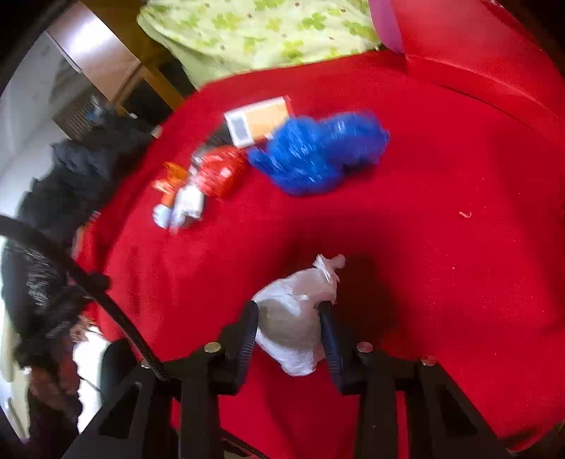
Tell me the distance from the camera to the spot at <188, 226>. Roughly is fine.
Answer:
25 centimetres.
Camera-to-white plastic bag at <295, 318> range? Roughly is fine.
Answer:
11 centimetres.
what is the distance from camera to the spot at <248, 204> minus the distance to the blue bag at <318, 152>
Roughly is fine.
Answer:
7 centimetres.
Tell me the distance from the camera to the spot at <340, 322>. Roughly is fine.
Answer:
10 centimetres.
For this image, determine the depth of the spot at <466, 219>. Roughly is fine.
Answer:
11 centimetres.
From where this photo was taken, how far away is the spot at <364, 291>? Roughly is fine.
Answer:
12 centimetres.
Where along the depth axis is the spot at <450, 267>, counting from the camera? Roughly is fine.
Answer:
10 centimetres.
